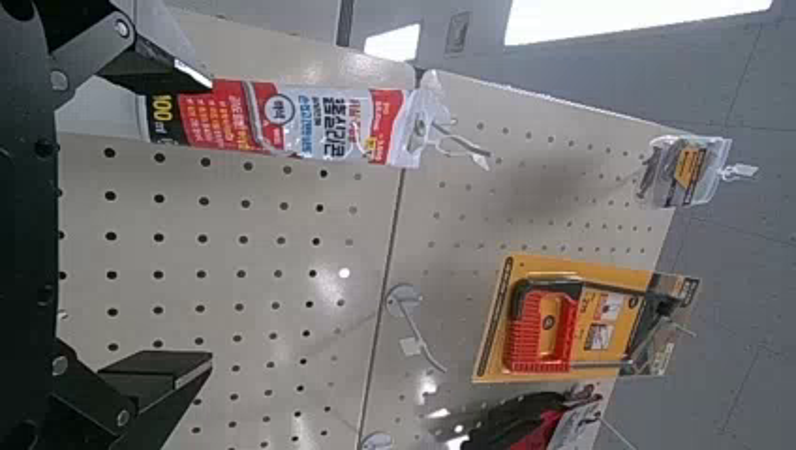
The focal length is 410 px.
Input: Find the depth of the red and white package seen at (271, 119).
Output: Roughly 8.1 inches.
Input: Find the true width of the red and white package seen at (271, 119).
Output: Roughly 1.5 inches.
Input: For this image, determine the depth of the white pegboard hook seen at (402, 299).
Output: Roughly 15.5 inches.
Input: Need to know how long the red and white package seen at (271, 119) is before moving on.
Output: Roughly 6.0 inches.
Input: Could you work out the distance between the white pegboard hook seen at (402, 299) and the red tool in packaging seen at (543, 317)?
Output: Roughly 7.2 inches.
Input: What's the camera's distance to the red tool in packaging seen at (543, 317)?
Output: Roughly 18.4 inches.
